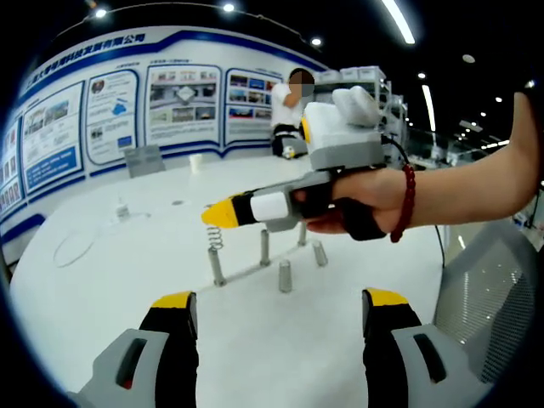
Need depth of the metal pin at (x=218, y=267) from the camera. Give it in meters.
Approximately 0.206 meters

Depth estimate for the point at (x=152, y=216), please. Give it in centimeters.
Approximately 38.7 centimeters

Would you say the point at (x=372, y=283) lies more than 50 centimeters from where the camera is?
Nope

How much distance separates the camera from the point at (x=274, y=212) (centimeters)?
Approximately 14.0 centimeters

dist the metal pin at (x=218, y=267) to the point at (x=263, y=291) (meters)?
Approximately 0.065 meters

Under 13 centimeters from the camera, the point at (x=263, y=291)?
Nope

